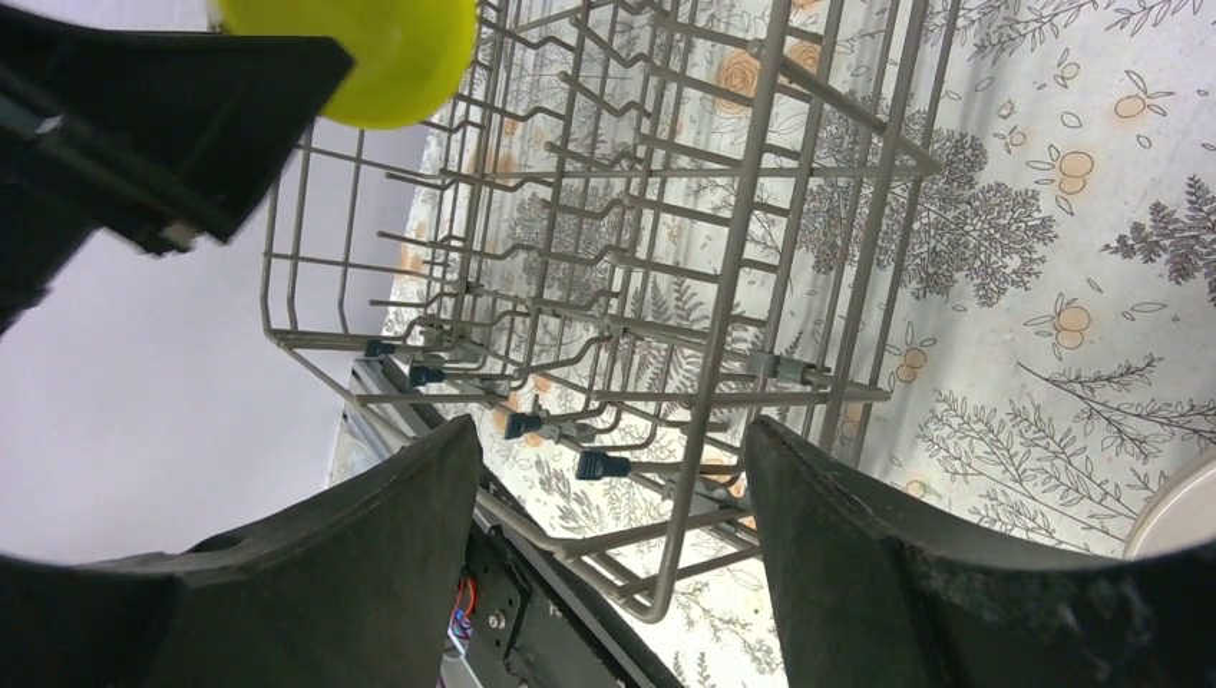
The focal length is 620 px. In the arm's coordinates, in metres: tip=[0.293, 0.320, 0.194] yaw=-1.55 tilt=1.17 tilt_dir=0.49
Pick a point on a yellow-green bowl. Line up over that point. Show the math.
Yellow-green bowl: at (407, 39)
Where the gripper would land: (919, 417)
Offset right in the picture ≈ -0.119 m
Offset up in the picture ≈ 0.154 m
Picture right, in the arm's axes = (cos(yaw), sin(yaw)) = (cos(-1.55), sin(-1.55)) = (0.021, -1.000)
Picture up, in the arm's axes = (-sin(yaw), cos(yaw)) = (1.000, 0.021)
Move = offset right × picture right + offset up × picture up = -0.119 × (0.021, -1.000) + 0.154 × (1.000, 0.021) = (0.152, 0.122) m
Goal = tip + move = (0.293, 0.320) + (0.152, 0.122) = (0.445, 0.442) m
Distance to move = √(0.152² + 0.122²) = 0.195 m
Lined up to begin with (within 0.02 m)? 0.195 ≥ 0.02, so no
